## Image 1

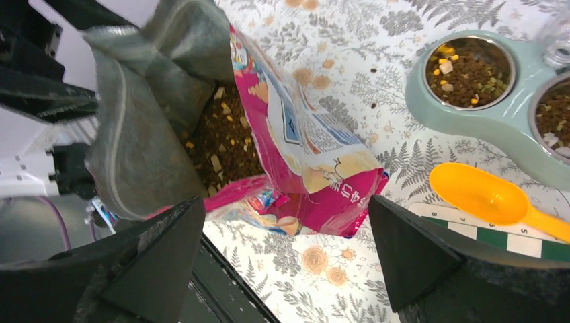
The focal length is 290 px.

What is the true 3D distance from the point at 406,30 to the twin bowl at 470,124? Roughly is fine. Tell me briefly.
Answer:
Roughly 21 cm in a straight line.
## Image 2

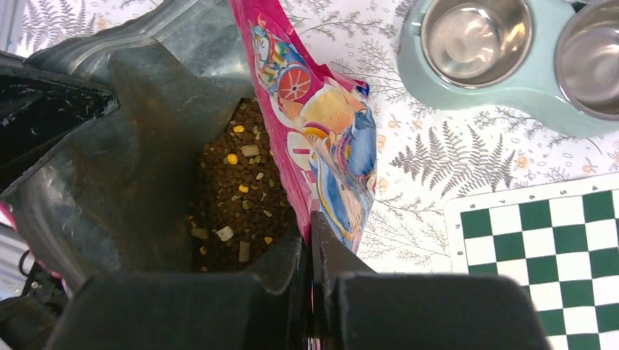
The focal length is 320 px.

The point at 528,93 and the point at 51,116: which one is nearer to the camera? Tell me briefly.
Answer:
Should be the point at 51,116.
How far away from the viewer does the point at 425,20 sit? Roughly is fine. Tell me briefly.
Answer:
Depth: 35 cm.
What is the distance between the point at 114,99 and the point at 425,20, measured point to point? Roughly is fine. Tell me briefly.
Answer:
approx 33 cm
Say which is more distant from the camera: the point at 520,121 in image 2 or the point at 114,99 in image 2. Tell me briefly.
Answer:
The point at 520,121 in image 2, by depth.
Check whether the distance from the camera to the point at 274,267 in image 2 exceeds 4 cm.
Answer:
Yes
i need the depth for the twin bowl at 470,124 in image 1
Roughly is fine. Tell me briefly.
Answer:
About 41 cm.
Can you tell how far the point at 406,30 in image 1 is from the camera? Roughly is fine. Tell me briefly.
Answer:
Roughly 51 cm from the viewpoint.
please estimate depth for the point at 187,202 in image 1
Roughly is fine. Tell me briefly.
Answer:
13 cm or so.
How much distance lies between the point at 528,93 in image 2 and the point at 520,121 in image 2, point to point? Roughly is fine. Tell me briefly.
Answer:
Approximately 6 cm.
